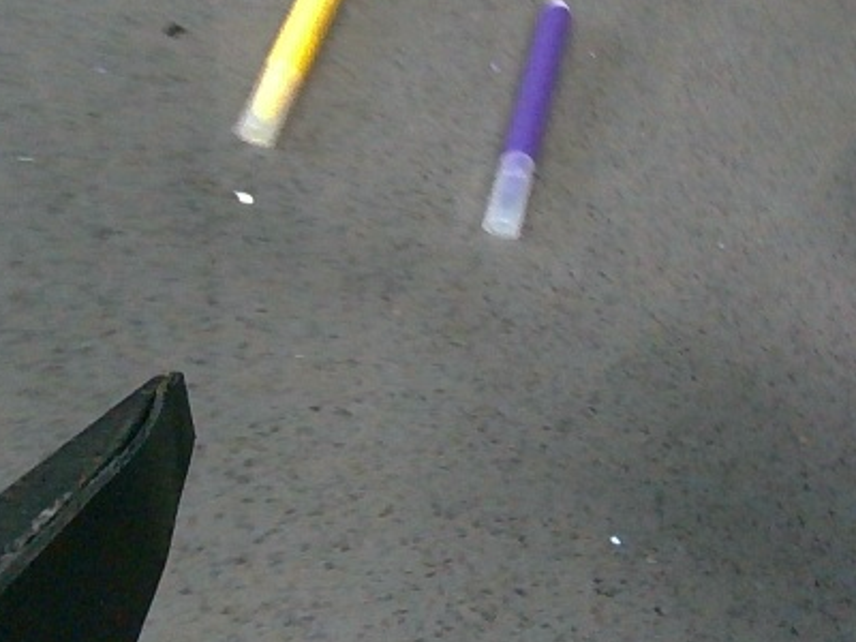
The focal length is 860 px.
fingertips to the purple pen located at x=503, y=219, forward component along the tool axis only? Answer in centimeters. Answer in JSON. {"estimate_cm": 23.5}
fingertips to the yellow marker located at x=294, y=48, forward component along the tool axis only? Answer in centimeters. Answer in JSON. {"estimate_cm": 28.4}
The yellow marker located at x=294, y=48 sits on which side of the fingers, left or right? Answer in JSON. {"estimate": "left"}
